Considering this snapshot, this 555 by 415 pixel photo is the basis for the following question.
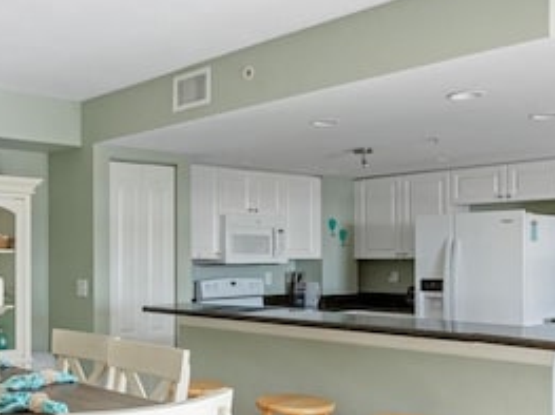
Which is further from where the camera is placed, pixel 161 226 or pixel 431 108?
pixel 161 226

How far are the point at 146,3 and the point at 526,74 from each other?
5.22 feet

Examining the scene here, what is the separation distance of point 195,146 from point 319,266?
2399 millimetres

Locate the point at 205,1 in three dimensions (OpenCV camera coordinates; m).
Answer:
(-0.31, -0.84, 2.99)

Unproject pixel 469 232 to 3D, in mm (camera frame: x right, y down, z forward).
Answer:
(1319, 199, 5538)

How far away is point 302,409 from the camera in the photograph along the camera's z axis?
9.32ft

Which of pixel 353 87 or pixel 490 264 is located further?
pixel 490 264

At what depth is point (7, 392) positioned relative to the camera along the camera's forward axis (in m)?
2.11

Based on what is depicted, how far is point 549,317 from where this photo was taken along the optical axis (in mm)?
5556

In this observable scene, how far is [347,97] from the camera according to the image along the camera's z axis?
11.6 feet

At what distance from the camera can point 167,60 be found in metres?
3.80

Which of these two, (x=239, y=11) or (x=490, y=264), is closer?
(x=239, y=11)

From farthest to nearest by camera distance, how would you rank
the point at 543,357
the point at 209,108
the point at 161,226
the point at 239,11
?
the point at 161,226 → the point at 209,108 → the point at 239,11 → the point at 543,357

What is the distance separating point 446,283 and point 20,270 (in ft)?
10.2

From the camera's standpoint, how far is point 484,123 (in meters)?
4.37

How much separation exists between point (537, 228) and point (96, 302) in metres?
3.08

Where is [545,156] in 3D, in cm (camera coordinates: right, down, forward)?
(186, -34, 575)

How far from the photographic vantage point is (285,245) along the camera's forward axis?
6.18 meters

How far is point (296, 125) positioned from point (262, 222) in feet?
5.90

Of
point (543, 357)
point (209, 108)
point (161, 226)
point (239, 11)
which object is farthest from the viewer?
point (161, 226)

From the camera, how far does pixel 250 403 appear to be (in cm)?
354

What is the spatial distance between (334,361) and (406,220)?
3549mm

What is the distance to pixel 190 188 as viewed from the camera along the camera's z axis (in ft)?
17.2
